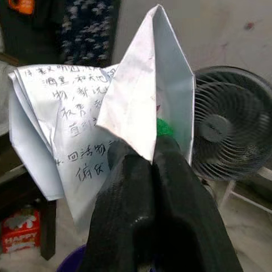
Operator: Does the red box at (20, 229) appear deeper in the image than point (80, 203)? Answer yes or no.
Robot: yes
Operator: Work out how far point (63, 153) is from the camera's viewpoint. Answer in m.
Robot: ~0.097 metres
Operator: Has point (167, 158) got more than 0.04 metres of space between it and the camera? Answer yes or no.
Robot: yes
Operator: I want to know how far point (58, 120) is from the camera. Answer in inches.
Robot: ~3.9 inches
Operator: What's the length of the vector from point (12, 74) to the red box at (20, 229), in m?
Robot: ~0.859 metres
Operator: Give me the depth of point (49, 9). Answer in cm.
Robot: ~90.8 centimetres
